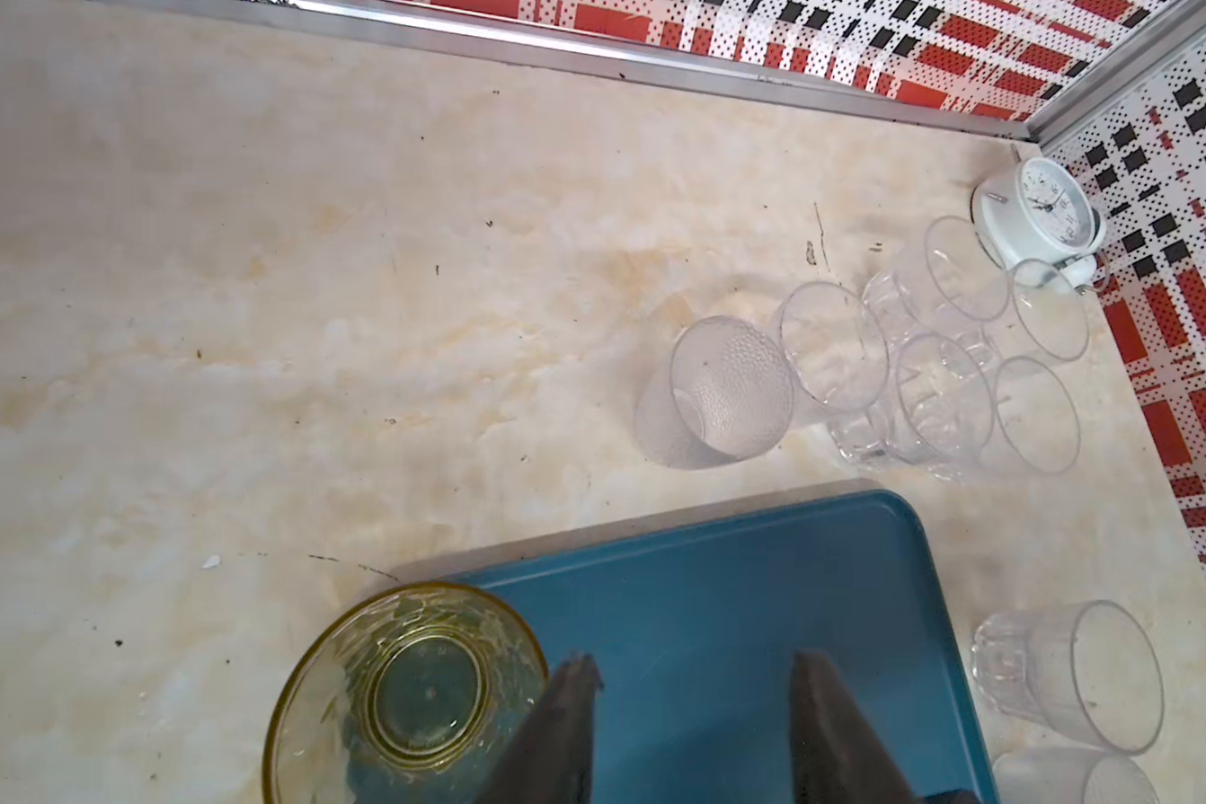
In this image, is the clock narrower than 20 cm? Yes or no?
Yes.
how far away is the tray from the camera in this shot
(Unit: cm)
~38 cm.
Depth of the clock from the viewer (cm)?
~59 cm.
